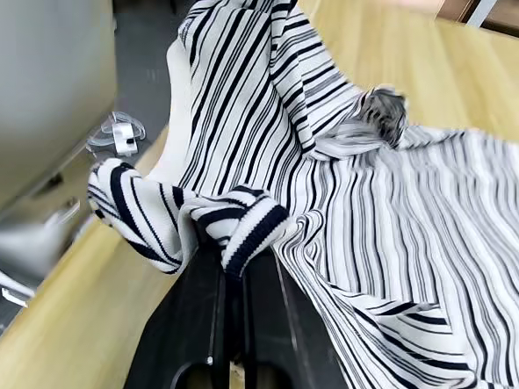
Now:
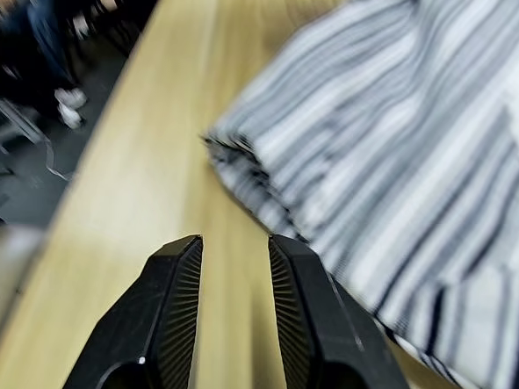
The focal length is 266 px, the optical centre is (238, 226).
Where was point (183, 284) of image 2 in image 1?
on the gripper
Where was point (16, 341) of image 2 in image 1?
[85, 249]
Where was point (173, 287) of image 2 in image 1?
on the gripper
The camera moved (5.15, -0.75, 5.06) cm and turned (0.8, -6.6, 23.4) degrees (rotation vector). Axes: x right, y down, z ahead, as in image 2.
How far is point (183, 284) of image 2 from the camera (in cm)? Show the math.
In image 1: it moves with the camera, so can't triangulate
Estimated depth ≈ 7.3 cm
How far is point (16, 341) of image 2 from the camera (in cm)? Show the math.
In image 1: (85, 249)
Lens distortion: small
Corrected for the turn = (85, 249) rotated by (-0.8, 6.6, -23.4) degrees = (143, 301)
Disparity in x = 143 − 16 = 127 px
Pixels from centre = 143 − 238 = -95 px
Depth = (focal length × move right − pixels from centre × move ahead) ÷ disparity = (266 × 5.15 − (-95) × 5.06) ÷ 127 = (1369.9 − (-480.7)) ÷ 127 = 1850.6 ÷ 127 = 14.6 cm
